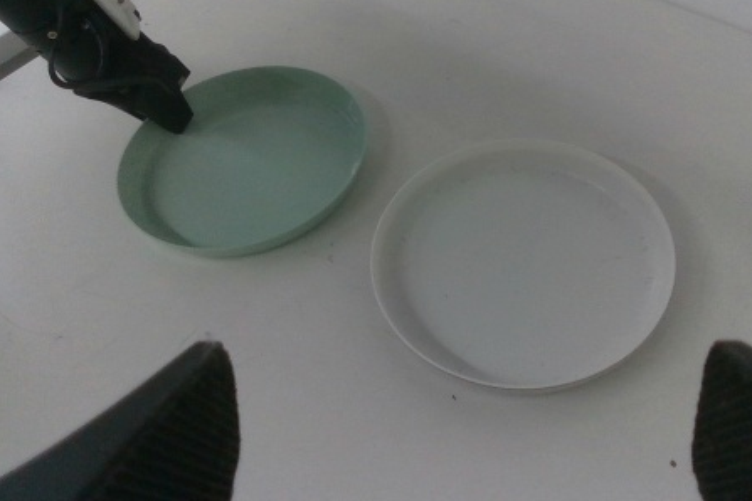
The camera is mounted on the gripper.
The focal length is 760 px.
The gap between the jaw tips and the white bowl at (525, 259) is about 375 mm.
